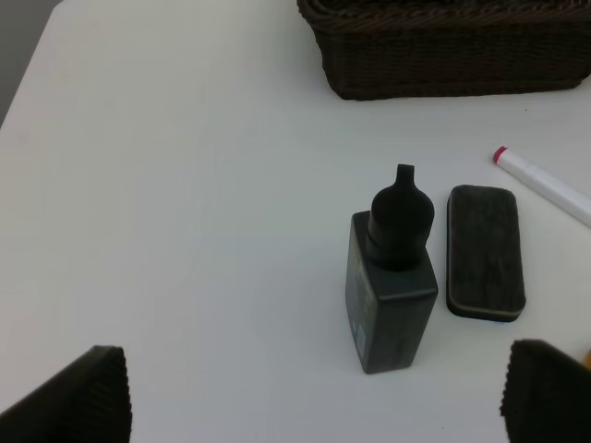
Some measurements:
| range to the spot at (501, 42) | 47.8 centimetres. |
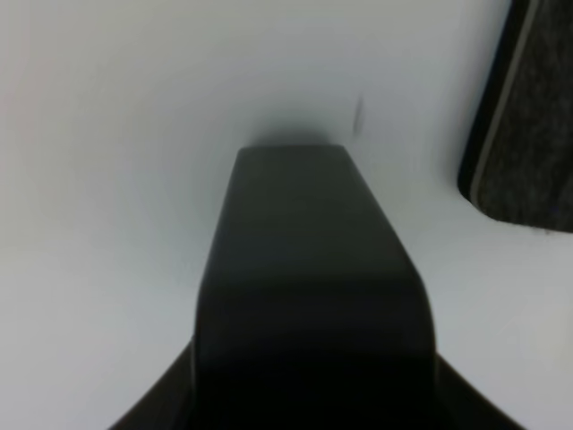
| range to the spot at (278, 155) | 16.1 centimetres. |
